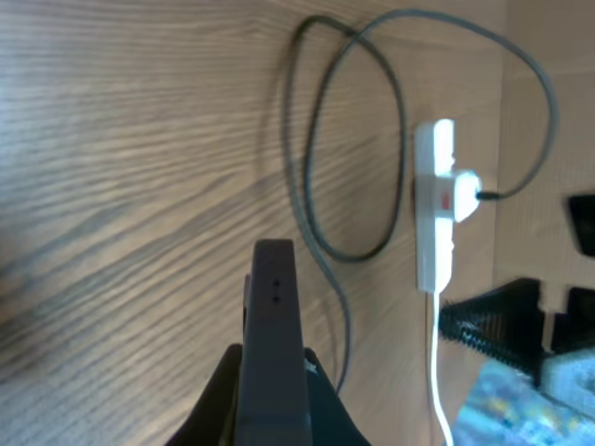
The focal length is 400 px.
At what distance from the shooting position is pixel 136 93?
0.621 feet

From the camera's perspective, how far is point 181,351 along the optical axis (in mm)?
228

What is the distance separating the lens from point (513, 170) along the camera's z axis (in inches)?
30.75

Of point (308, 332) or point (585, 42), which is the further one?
point (585, 42)

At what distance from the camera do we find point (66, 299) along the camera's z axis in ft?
0.57

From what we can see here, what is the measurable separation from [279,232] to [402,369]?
1.044ft

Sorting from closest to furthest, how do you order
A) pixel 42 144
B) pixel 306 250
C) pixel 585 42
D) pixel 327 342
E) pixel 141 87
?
pixel 42 144
pixel 141 87
pixel 306 250
pixel 327 342
pixel 585 42

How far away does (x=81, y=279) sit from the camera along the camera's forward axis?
177 mm

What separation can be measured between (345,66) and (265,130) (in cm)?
11.3

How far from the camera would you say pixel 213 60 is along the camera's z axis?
0.22m

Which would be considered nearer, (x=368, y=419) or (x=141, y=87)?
(x=141, y=87)

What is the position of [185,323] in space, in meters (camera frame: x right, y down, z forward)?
(-0.064, 0.058, 0.227)

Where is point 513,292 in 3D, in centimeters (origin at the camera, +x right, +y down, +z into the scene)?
(14.6, 4.7, 27.8)

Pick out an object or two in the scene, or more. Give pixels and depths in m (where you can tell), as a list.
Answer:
- white socket (436, 205): 0.447 m
- phone (274, 315)

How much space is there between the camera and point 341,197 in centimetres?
34.7

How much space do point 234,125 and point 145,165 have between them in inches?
2.58

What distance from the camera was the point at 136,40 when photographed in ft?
0.61

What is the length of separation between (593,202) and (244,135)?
0.686 feet
